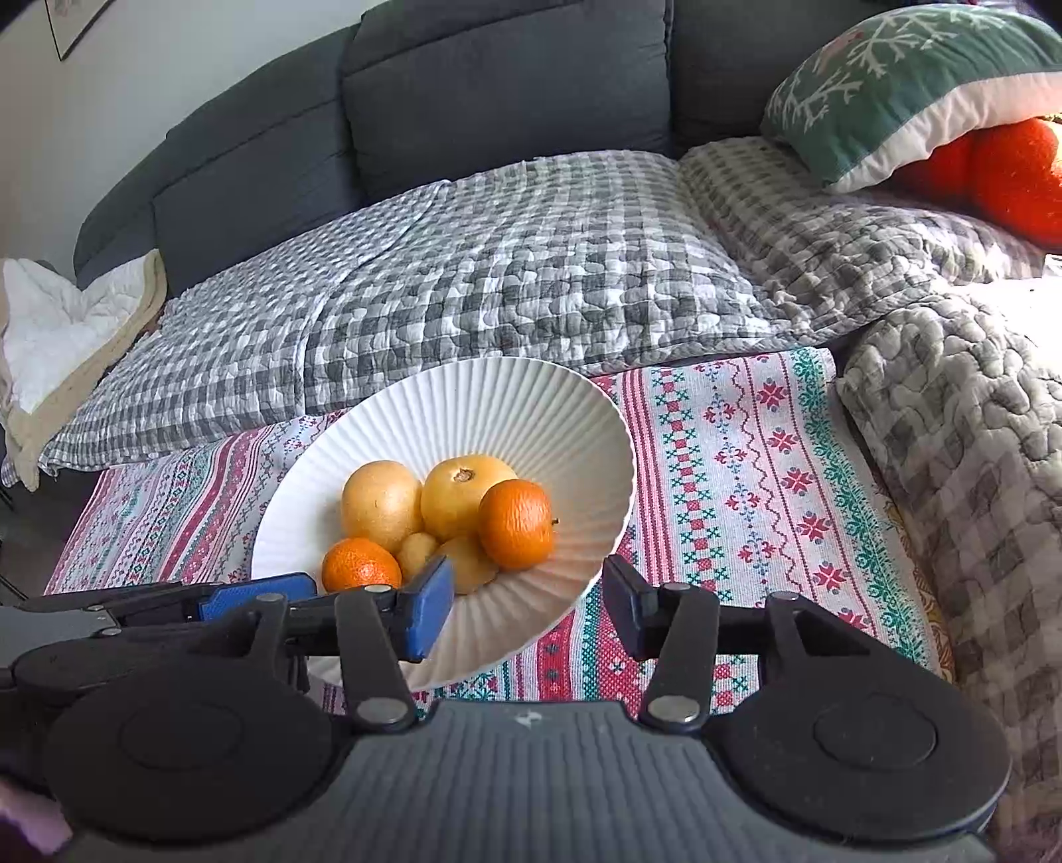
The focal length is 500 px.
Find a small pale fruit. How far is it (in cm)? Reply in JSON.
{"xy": [381, 492], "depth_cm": 23.7}
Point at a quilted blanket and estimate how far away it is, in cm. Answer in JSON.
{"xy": [588, 261], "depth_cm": 34.1}
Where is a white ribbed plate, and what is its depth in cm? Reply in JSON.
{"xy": [532, 415], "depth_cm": 27.9}
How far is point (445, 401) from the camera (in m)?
0.309
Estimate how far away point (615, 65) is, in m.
0.557
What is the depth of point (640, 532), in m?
0.234
